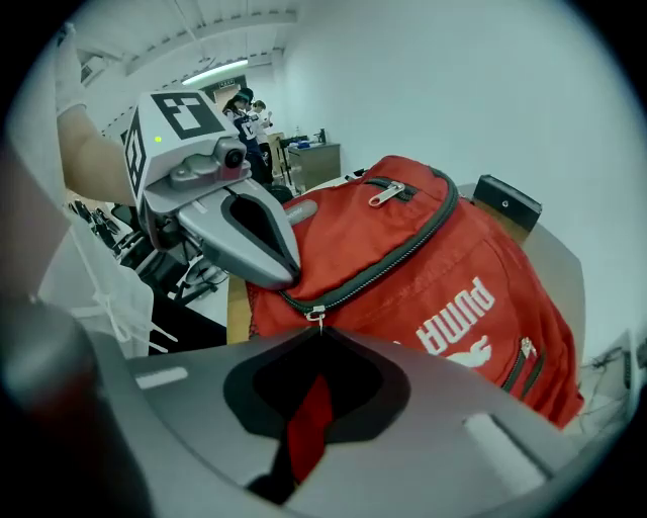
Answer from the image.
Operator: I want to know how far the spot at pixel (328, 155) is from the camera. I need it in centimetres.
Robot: 147.5
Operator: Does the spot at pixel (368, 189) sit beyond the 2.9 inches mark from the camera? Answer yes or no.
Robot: Yes.
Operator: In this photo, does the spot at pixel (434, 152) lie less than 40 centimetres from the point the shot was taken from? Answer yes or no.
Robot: No.
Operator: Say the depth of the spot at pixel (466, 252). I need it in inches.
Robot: 3.7
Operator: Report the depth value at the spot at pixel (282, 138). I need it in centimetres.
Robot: 278.8
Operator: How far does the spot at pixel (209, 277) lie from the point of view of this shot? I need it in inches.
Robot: 50.1
